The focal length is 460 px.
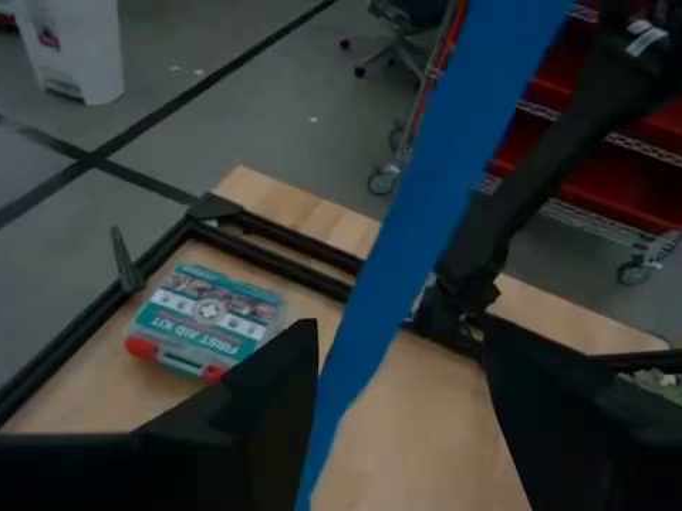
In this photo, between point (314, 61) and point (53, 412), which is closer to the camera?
point (53, 412)

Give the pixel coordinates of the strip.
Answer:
[428, 213]

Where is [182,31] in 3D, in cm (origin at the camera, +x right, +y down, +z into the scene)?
(-99.2, -140.3, 291.5)

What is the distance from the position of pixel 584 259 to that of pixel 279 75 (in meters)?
1.970

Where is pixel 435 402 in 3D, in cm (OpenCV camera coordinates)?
(11.4, 17.7, 54.8)

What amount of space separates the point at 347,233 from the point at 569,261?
1650 millimetres

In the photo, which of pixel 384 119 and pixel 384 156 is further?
pixel 384 119

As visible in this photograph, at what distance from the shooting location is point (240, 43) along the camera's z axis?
9.737 ft

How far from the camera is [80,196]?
1.778 meters

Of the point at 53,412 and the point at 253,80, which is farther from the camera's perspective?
the point at 253,80

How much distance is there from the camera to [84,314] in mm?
521

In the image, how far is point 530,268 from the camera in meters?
1.937

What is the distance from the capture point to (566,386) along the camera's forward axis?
0.069m

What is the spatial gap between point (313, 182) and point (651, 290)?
5.260ft

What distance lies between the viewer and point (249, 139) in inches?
88.65

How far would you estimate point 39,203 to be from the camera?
171.5 cm

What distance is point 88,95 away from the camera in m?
2.169
